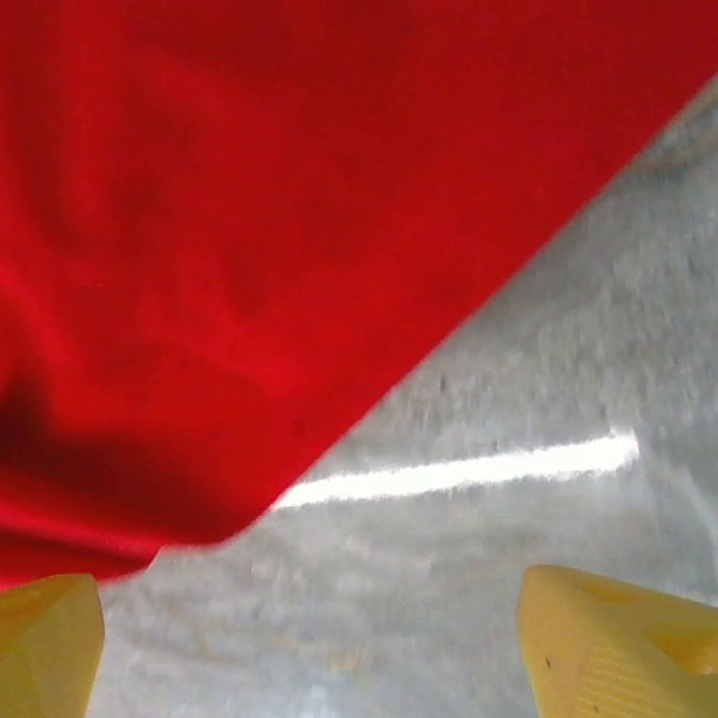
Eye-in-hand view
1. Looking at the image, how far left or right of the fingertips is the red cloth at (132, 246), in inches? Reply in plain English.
Estimate: 1.5 in to the left.
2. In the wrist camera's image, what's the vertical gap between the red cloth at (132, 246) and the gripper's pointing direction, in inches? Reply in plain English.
1.6 in up relative to the gripper axis.
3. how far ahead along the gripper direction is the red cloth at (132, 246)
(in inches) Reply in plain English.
Close to 2.5 in.
